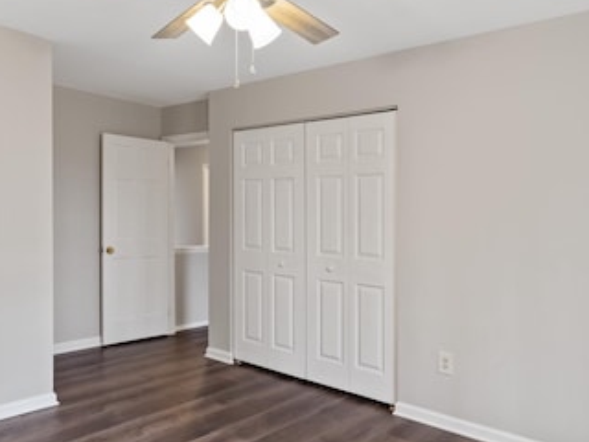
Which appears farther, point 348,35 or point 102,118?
point 102,118

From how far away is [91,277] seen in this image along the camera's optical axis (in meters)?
4.47

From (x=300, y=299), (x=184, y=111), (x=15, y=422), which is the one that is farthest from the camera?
(x=184, y=111)

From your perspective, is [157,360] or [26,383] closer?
[26,383]

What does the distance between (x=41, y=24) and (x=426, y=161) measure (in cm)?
247

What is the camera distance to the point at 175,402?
3271 mm

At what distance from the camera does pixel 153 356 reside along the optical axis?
4.32 metres

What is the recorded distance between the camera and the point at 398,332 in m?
3.40

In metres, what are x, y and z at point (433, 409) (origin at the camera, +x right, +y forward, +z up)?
(0.82, 3.25, -1.16)

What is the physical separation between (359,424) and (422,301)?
2.80ft

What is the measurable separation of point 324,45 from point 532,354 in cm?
215

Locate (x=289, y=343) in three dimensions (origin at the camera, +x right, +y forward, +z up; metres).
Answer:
(-0.06, 3.93, -0.95)

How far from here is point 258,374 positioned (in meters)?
3.98

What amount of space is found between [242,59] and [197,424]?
7.92 ft

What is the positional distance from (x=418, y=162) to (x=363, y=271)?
81 cm

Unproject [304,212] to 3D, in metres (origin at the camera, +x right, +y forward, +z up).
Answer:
(0.05, 3.82, 0.06)

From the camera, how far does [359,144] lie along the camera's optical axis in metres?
3.56

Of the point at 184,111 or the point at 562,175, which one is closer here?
the point at 562,175

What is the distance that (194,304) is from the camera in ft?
18.3

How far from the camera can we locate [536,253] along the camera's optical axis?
2939 mm

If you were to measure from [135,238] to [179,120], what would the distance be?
1.25m

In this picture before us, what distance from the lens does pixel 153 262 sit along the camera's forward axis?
16.1 feet

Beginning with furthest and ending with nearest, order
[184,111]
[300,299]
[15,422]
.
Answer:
[184,111]
[300,299]
[15,422]
